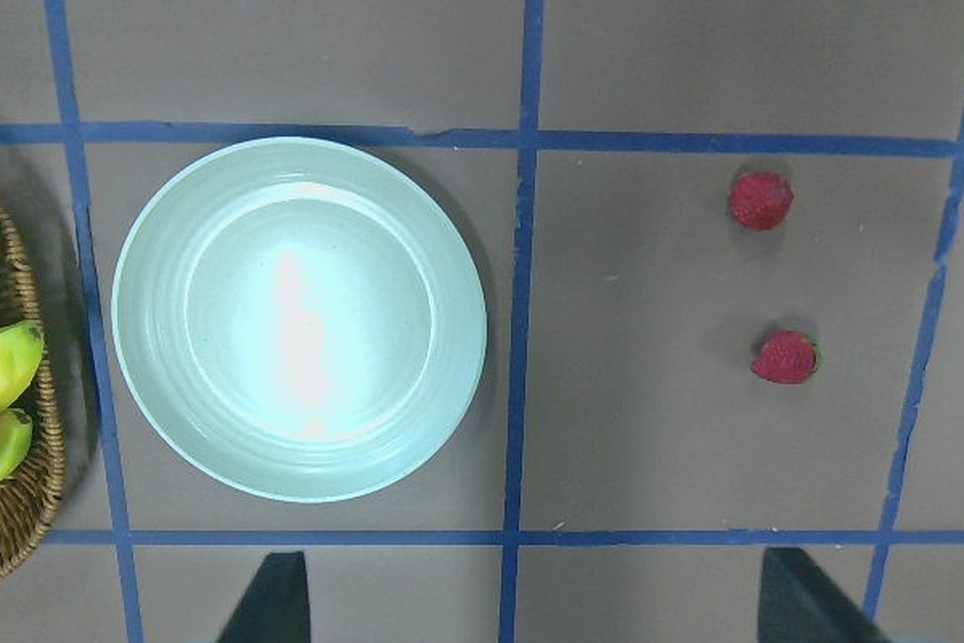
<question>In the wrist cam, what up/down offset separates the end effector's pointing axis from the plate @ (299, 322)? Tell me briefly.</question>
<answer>Target offset 0.7 inches up.</answer>
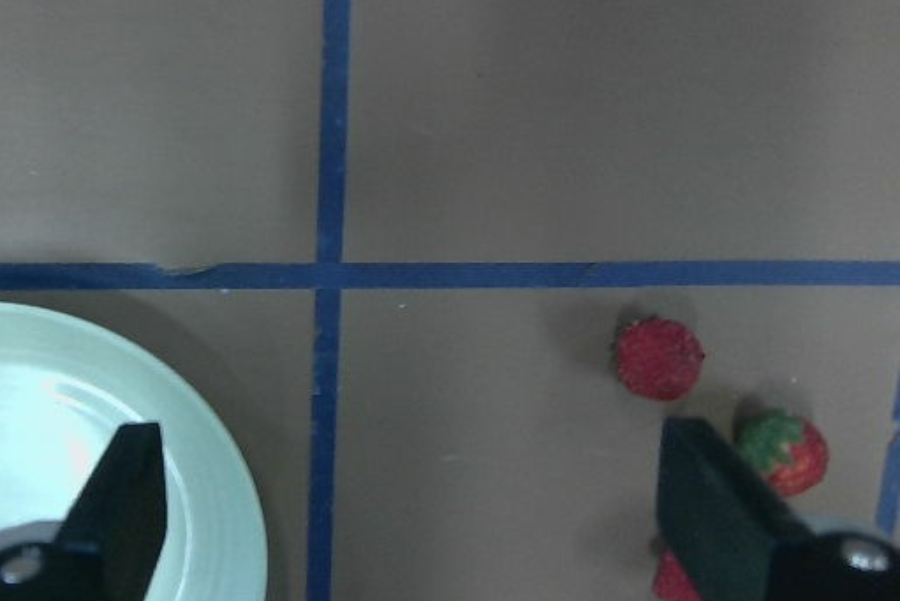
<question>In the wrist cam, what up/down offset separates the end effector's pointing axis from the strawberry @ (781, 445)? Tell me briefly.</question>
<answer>Target offset 2.5 inches down.</answer>
